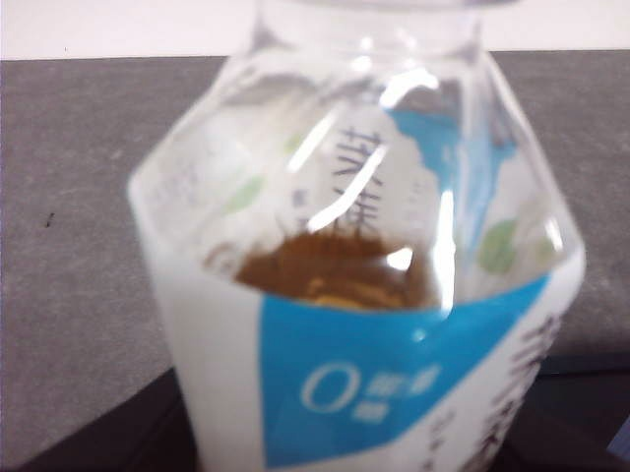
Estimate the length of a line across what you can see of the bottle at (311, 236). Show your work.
Real size ≈ 31.4 cm
Endpoints: (140, 236), (579, 236)
Size in pixels = 579 - 140 = 439 px
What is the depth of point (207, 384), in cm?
9.7
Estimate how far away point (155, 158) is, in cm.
35.9
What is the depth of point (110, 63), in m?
0.54
